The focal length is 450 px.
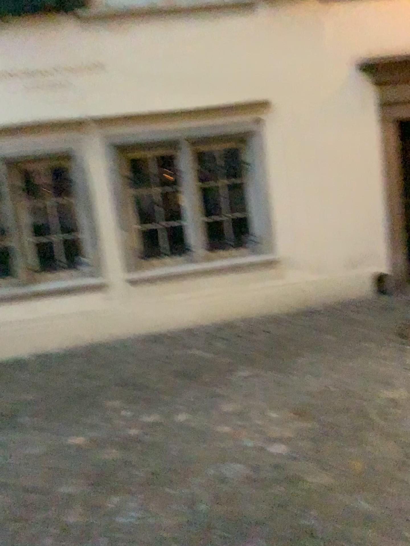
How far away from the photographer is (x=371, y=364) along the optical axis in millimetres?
3438

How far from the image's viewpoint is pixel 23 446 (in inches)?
113

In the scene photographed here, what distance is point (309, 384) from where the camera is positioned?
3113mm

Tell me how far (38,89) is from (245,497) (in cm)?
422

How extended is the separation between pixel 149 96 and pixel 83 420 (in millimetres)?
3317

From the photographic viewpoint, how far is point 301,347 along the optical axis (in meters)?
3.97

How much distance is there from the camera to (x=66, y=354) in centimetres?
498

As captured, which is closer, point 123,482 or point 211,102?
point 123,482

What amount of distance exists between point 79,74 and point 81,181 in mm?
1078

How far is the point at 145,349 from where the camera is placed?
4.63 meters

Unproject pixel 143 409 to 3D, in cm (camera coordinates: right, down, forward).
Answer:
(-42, 98, 311)

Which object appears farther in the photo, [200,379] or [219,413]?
[200,379]

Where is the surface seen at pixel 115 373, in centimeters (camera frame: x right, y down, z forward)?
(-74, 89, 378)

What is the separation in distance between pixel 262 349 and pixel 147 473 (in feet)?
6.34

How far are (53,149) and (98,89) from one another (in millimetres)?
772

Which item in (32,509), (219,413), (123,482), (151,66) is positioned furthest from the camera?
(151,66)

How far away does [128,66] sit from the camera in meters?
4.73

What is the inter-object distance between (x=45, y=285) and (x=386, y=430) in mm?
3690

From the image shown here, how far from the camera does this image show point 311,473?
2107mm

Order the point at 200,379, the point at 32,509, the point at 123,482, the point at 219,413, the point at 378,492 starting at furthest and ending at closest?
the point at 200,379
the point at 219,413
the point at 123,482
the point at 32,509
the point at 378,492

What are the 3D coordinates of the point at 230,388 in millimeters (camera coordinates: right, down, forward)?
(194, 883, 3293)

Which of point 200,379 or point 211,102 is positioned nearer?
point 200,379

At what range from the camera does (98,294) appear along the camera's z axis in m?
4.99
